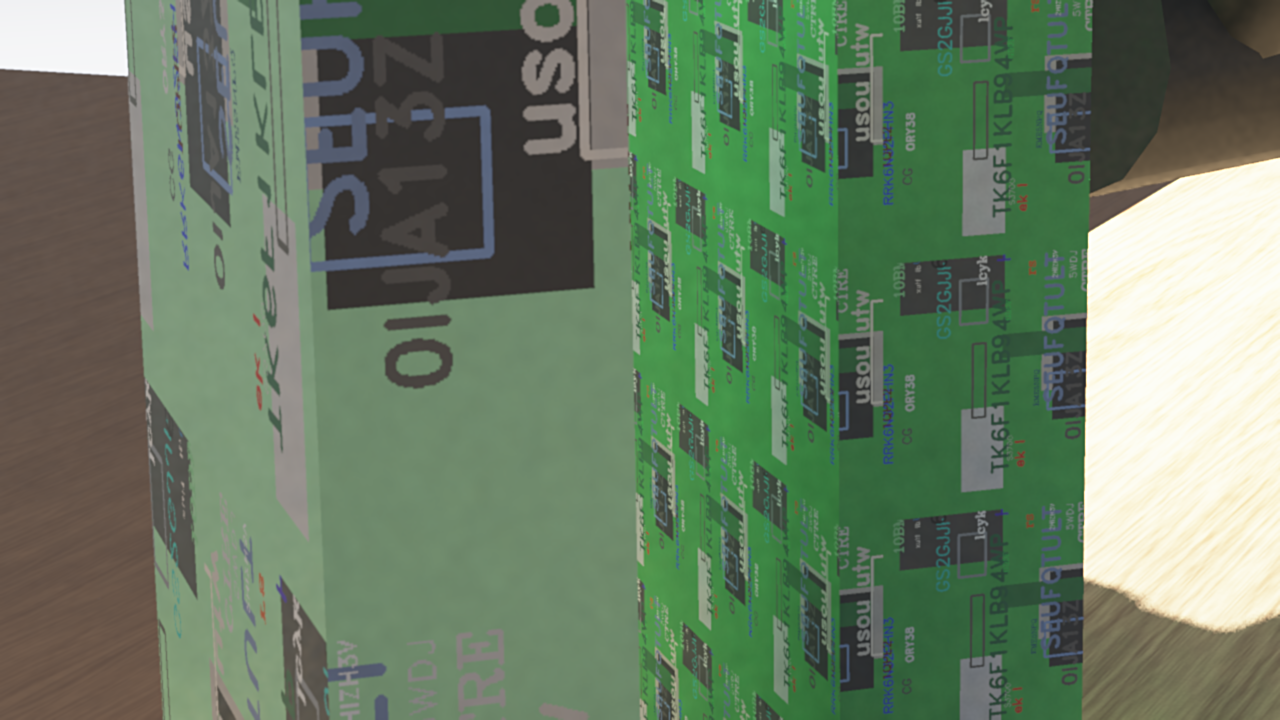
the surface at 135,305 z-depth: 4349 mm
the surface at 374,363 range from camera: 521 mm
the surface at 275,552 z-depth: 567 mm
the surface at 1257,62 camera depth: 882 mm
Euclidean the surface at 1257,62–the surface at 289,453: 416 mm
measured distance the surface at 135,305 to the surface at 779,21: 3754 mm
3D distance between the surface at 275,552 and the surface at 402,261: 74 mm
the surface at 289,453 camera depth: 546 mm
